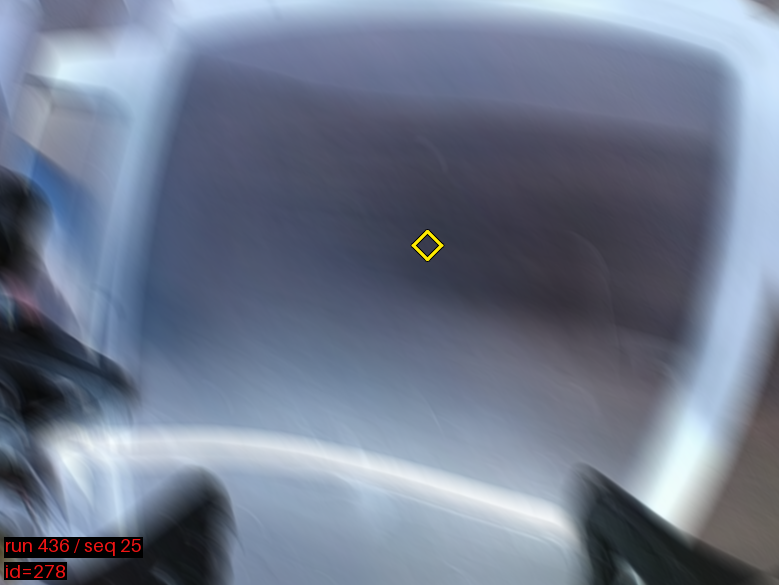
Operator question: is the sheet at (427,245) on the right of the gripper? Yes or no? yes
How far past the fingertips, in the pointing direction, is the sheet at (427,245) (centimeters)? around 8.9 cm
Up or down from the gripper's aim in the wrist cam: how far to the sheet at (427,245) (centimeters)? up: 3.9 cm
